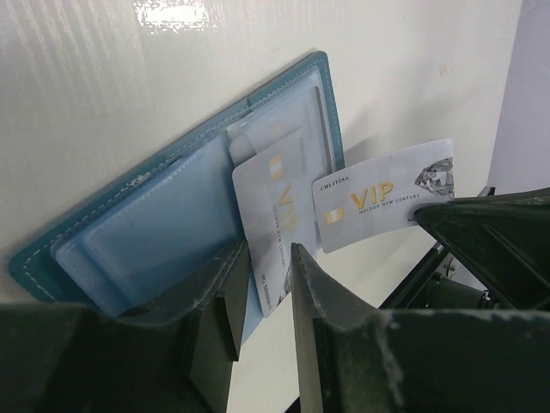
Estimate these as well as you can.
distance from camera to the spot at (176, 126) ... 127 mm
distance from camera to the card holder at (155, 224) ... 122 mm
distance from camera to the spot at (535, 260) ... 187 mm
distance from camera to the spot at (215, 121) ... 133 mm
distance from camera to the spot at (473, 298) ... 381 mm
